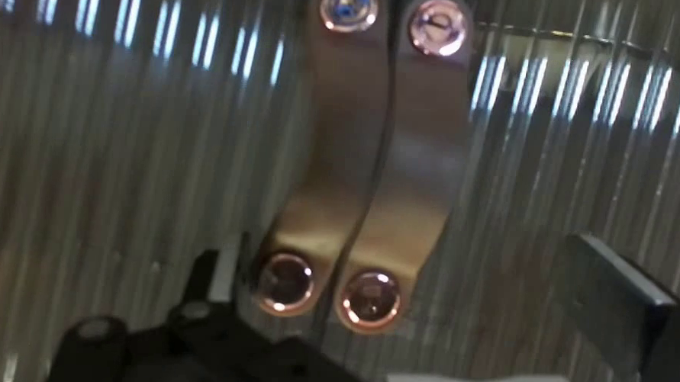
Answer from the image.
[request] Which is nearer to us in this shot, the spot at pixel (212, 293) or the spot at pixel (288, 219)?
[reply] the spot at pixel (212, 293)
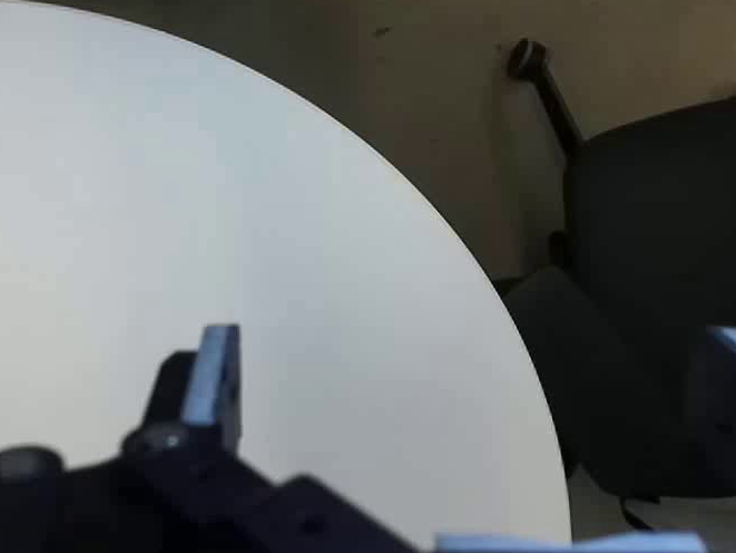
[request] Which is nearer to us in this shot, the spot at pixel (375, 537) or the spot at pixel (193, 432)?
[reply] the spot at pixel (375, 537)
